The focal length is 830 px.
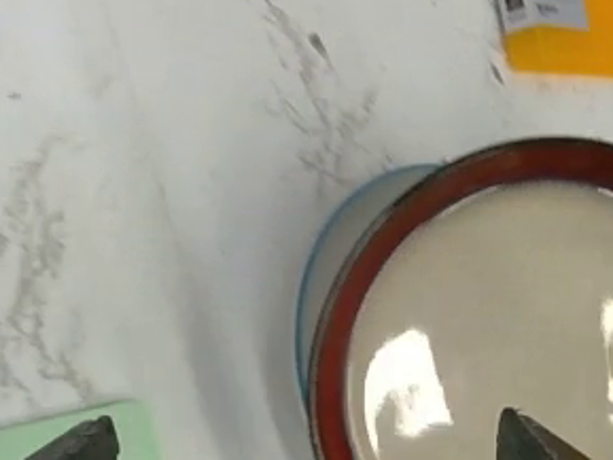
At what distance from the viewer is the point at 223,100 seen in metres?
0.413

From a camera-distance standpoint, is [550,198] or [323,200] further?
[323,200]

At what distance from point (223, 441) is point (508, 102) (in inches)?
11.06

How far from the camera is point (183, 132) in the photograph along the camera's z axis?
0.396 metres

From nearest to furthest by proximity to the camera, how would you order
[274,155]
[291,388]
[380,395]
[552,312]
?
[380,395], [552,312], [291,388], [274,155]

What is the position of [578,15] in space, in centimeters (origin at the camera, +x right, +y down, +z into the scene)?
(17.2, -13.4, 54.2)

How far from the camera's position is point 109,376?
13.60 inches

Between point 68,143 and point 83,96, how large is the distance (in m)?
0.024

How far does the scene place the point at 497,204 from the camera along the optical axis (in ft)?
1.142

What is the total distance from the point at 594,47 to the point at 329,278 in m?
0.281

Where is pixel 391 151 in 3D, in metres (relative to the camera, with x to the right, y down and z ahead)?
(0.046, -0.042, 0.459)

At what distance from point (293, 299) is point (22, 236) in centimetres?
12.9

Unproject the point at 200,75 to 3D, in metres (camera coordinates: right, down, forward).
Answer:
(-0.051, -0.073, 0.410)

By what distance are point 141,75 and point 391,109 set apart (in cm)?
14.3

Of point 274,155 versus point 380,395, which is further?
point 274,155

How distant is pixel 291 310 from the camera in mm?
400

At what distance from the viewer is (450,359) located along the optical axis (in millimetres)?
344

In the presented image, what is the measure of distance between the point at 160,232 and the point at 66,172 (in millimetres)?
47

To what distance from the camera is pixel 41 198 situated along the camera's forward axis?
1.158ft

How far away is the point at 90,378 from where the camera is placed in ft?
1.119

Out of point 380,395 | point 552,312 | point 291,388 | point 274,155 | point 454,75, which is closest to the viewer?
point 380,395

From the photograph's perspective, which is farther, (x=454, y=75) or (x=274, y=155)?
(x=454, y=75)

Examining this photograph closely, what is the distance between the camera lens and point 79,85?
0.376 meters
